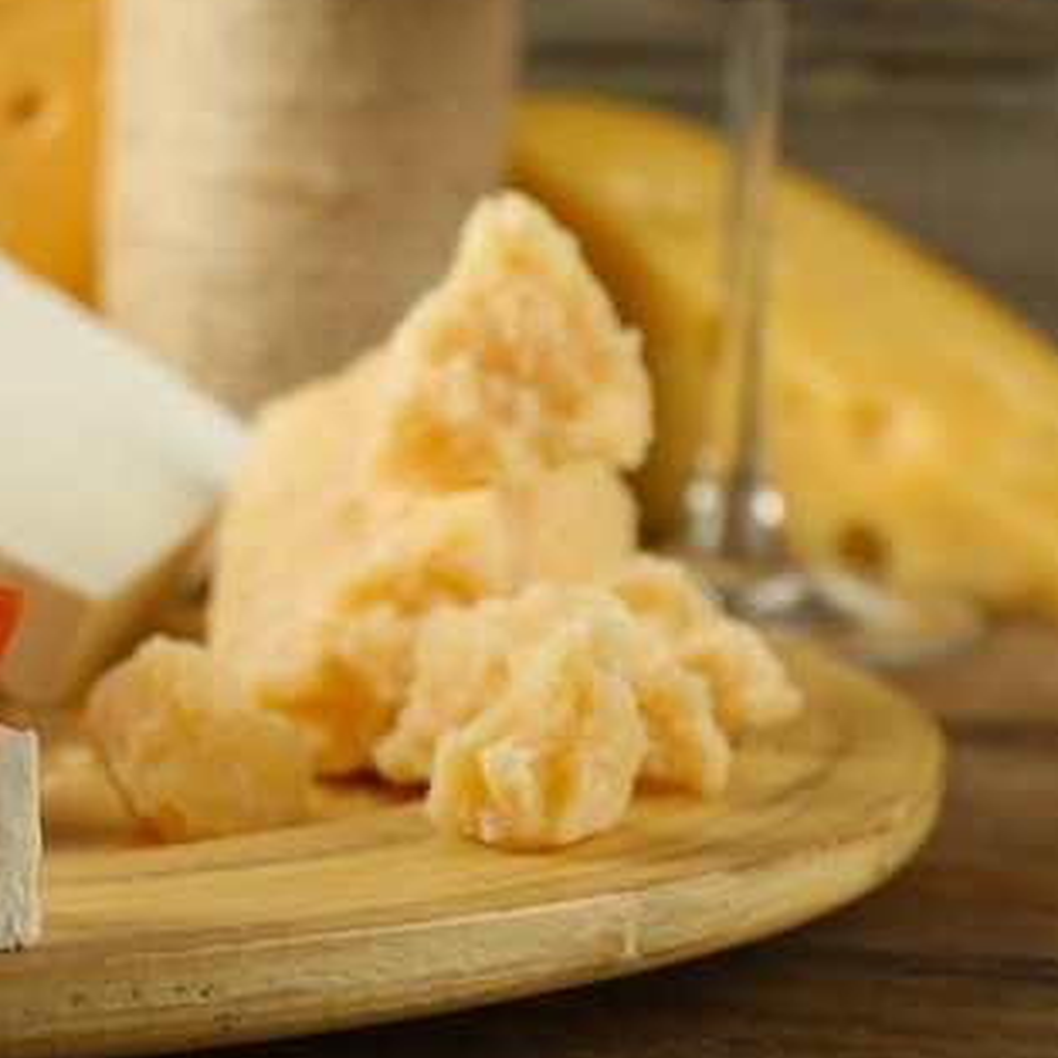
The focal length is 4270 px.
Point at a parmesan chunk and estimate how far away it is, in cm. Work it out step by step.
Location: (510, 364)
Edges: (412, 483), (584, 262)
Span in pixels = sqrt((584 - 412)^2 + (483 - 262)^2) = 280 px
Physical span: about 3.0 cm
Depth = focal length * physical span / span in pixels = 4270 * 3.0 / 280 = 45.8 cm
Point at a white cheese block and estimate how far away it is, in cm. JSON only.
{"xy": [22, 428], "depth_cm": 52.9}
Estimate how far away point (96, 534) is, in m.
0.52
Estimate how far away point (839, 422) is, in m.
0.64
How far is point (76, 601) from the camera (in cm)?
49.9
